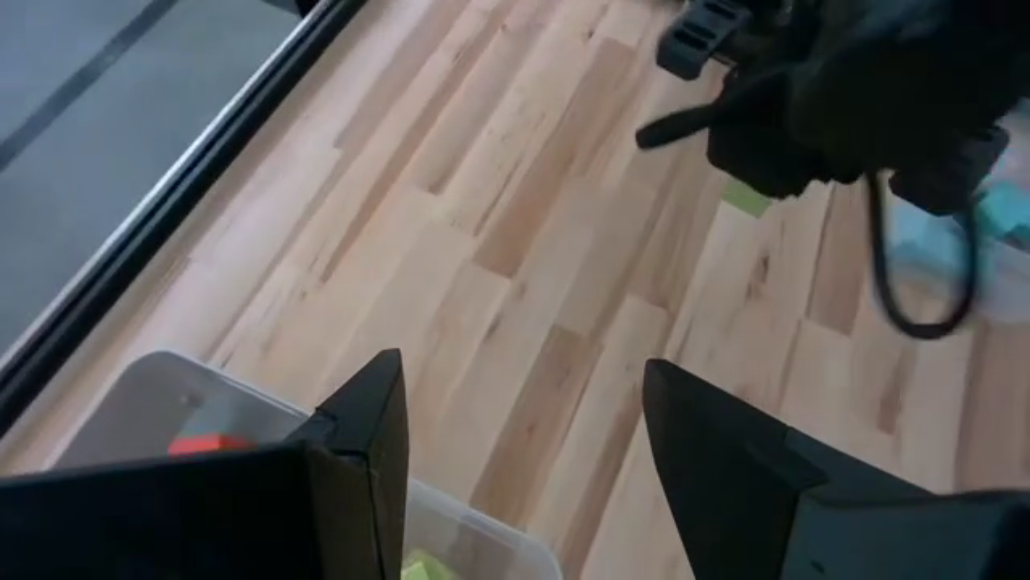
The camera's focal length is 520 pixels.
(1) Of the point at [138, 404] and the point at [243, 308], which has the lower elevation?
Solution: the point at [243, 308]
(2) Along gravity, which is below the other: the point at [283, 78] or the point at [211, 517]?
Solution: the point at [283, 78]
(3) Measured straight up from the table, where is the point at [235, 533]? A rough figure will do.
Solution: 34 cm
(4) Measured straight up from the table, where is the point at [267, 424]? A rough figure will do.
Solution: 0 cm
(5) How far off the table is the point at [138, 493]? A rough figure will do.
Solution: 35 cm
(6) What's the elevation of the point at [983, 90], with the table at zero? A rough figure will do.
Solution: 25 cm
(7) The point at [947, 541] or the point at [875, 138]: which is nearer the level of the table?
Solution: the point at [875, 138]
